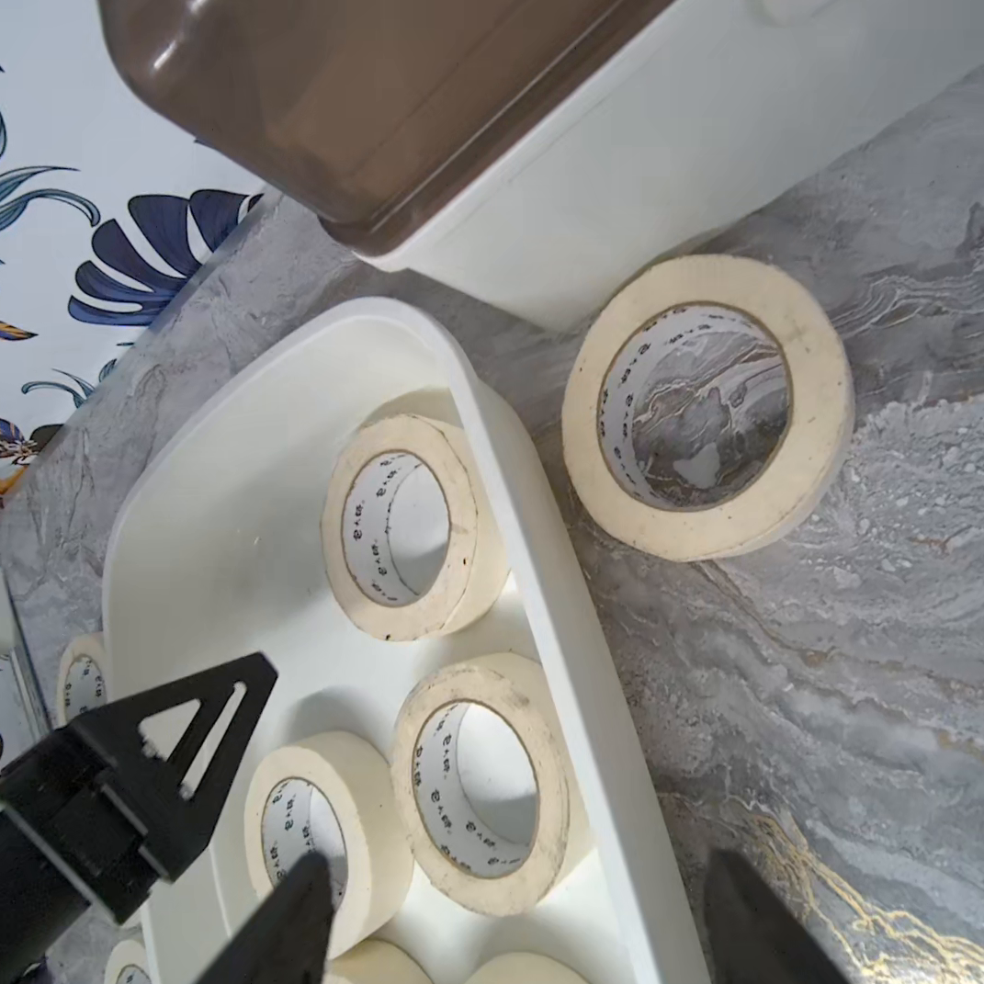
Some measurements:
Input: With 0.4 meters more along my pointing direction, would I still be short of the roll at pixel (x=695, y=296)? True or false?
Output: false
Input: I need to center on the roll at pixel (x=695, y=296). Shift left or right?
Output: right
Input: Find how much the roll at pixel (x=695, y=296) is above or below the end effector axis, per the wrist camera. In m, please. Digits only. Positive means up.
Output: 0.058
